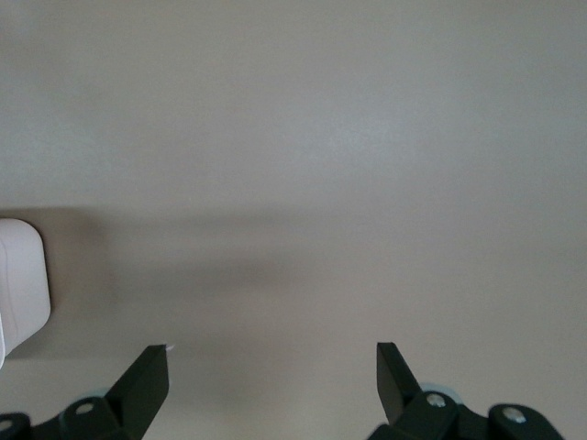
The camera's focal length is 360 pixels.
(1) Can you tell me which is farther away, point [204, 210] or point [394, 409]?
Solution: point [204, 210]
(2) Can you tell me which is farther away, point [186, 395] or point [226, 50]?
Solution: point [186, 395]
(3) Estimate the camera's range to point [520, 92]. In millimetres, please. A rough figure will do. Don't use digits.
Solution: five hundred forty millimetres
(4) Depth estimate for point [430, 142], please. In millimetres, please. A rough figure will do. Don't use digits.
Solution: five hundred fifty-three millimetres
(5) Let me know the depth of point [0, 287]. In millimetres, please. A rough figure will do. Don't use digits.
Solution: four hundred seventy-two millimetres
